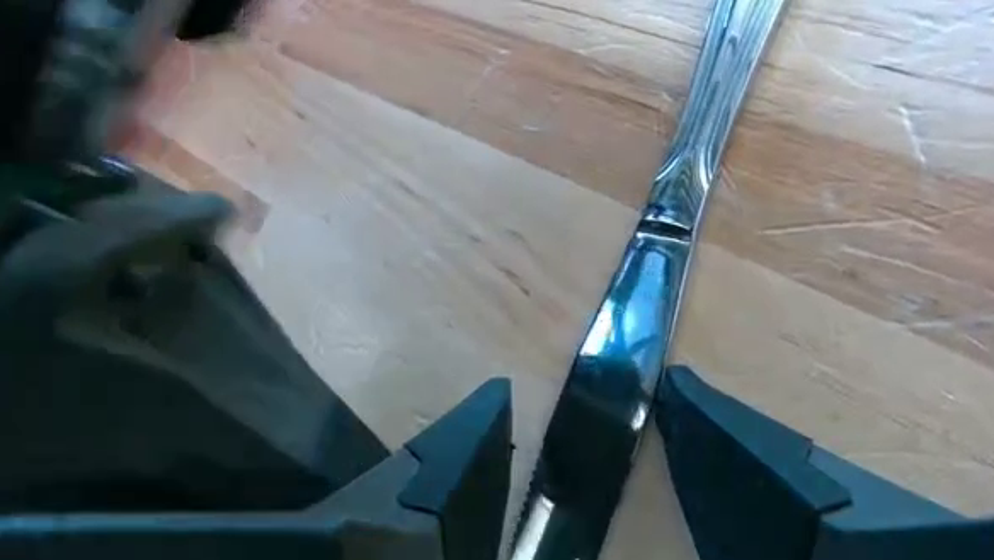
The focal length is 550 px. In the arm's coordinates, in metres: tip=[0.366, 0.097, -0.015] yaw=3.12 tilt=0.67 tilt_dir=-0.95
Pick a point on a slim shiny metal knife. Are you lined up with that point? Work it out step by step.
Slim shiny metal knife: at (654, 283)
Spot straight below the gripper: (595, 402)
Gap right in the image ~ 0.013 m
Gap up in the image ~ 0.022 m
Image right, in the arm's axes = (cos(yaw), sin(yaw)) = (cos(3.12), sin(3.12)) = (-1.000, 0.022)
Image up, in the arm's axes = (-sin(yaw), cos(yaw)) = (-0.022, -1.000)
Move = gap right * image right + gap up * image up = 0.013 * (-1.000, 0.022) + 0.022 * (-0.022, -1.000) = (-0.013, -0.022) m
Goal = tip + move = (0.366, 0.097) + (-0.013, -0.022) = (0.353, 0.075) m
Distance to move = sqrt((-0.013)**2 + (-0.022)**2) = 0.026 m
Lined up (within 0.02 m)? 0.026 >= 0.02, so no
